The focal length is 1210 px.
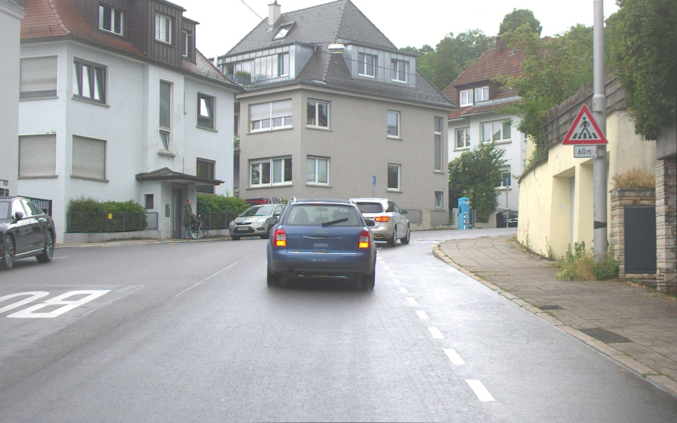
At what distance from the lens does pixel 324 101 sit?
64.4 meters

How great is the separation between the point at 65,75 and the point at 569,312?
34130 mm

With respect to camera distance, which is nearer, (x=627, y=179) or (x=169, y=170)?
(x=627, y=179)

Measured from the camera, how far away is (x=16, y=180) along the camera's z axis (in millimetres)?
37981

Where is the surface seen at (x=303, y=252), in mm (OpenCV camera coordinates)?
(-499, 671, 18141)

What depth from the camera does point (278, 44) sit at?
73111mm

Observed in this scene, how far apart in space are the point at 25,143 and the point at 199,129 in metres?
16.3

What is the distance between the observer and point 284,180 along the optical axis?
65.1 metres

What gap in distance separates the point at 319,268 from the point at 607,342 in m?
6.23

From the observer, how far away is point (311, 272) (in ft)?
59.6

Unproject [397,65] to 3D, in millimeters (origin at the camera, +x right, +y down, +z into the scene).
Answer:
(3501, -8023, 68687)

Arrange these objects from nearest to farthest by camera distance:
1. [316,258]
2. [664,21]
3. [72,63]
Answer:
[664,21] < [316,258] < [72,63]

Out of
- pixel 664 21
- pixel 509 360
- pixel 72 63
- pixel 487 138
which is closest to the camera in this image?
pixel 509 360

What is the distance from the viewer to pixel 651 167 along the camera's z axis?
21.9m

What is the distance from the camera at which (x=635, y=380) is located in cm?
1018

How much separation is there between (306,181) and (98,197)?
60.2 ft

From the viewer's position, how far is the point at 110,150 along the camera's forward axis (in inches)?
1899

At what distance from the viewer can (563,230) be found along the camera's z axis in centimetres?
2817

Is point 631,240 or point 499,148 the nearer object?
point 631,240

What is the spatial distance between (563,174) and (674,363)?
17777 millimetres

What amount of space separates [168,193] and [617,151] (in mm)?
30872

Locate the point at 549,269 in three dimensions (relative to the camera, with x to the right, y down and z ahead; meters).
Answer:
(4.39, 1.27, 24.85)

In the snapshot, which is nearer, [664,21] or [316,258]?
[664,21]
